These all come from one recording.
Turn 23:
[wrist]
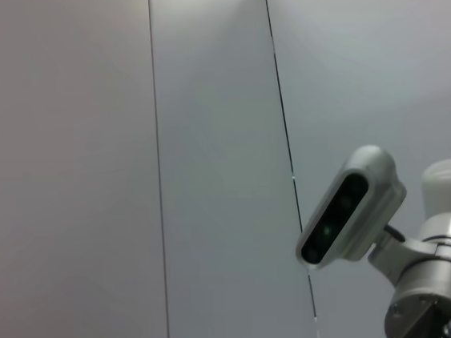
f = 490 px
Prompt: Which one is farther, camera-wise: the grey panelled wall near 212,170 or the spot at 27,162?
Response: The grey panelled wall near 212,170

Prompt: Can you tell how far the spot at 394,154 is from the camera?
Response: About 88.8 centimetres

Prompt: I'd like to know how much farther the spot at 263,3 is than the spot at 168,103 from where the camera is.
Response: About 38.9 centimetres

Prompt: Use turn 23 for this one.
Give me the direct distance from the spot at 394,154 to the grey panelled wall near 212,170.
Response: About 34.7 centimetres

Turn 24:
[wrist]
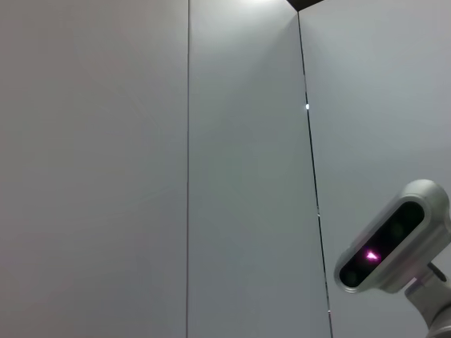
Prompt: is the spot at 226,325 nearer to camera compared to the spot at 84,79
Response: No

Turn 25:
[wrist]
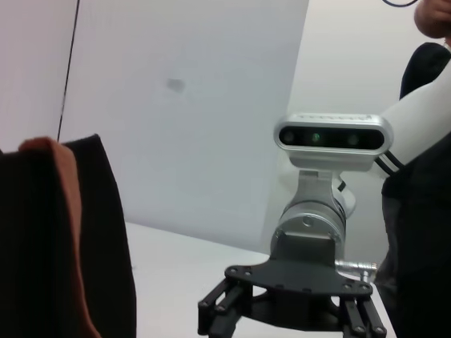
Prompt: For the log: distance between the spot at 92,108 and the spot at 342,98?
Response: About 109.4 centimetres

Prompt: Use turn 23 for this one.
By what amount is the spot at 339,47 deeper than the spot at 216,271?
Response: About 27.5 centimetres

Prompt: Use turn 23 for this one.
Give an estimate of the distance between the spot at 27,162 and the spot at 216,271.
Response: About 32.3 centimetres

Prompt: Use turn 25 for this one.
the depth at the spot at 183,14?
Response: About 87.7 centimetres

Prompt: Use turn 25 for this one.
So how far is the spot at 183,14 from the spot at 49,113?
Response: About 30.2 centimetres

